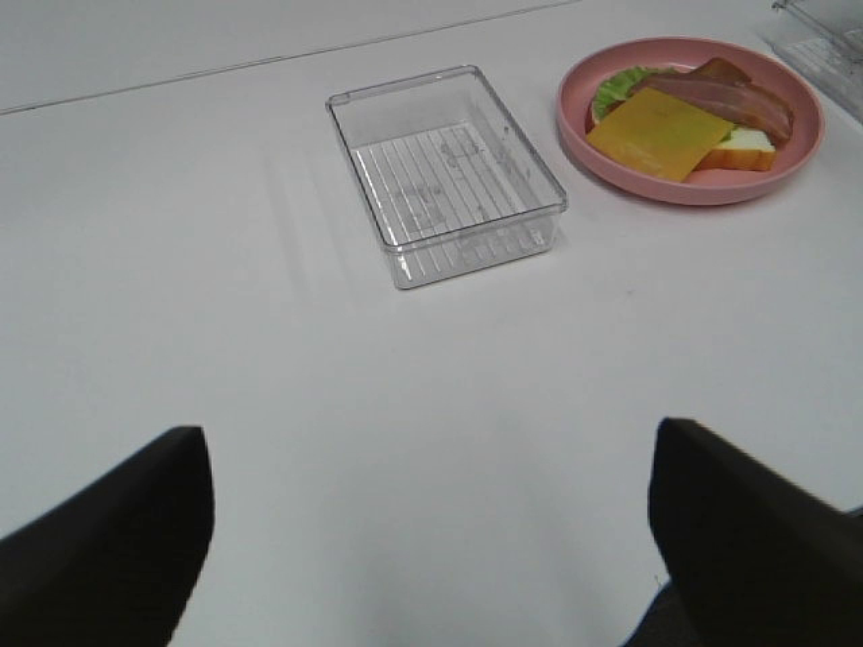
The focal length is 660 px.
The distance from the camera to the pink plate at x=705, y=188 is 49.2 centimetres.
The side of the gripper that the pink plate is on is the right.
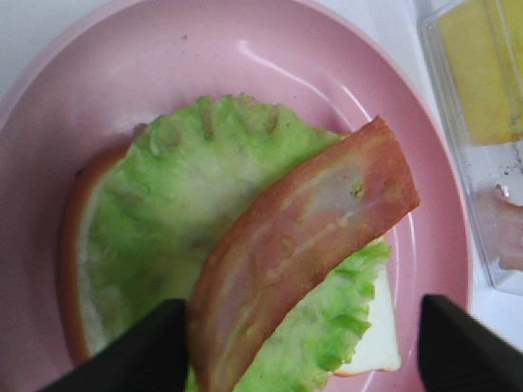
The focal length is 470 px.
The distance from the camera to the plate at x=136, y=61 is 16.1 centimetres.
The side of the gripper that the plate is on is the left.
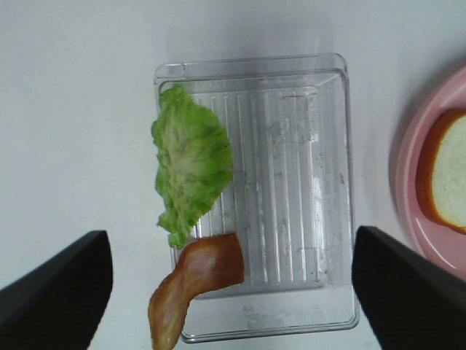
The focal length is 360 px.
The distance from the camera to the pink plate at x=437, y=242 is 31.0 centimetres.
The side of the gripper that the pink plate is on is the right.
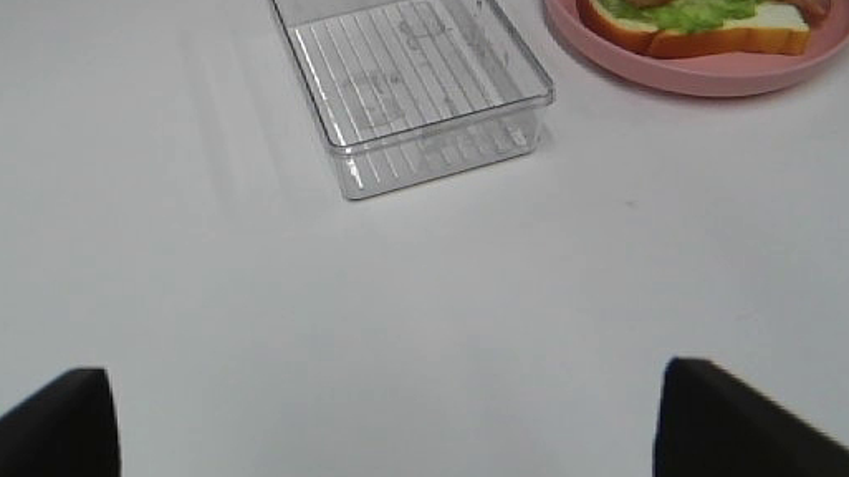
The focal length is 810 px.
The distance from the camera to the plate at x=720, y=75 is 49.2 centimetres.
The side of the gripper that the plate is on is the right.
